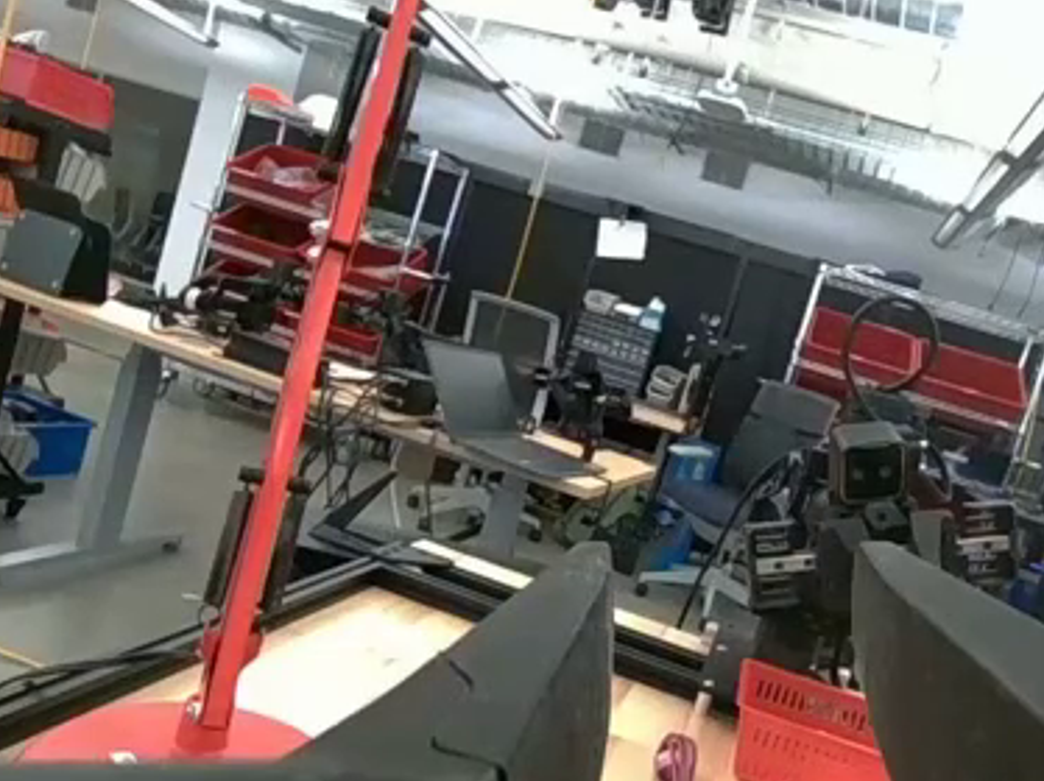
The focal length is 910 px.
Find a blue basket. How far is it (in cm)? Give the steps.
Location: (57, 425)
Endpoints: (29, 478), (52, 403)
Span in the image = √((52 − 29)² + (478 − 403)²) = 78 px
True span ≈ 28.1 cm
Depth = focal length × true span ÷ span in the image = 910 × 28.1 ÷ 78 = 327.8 cm
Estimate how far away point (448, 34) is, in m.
5.212
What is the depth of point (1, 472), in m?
2.873
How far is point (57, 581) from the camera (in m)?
2.606
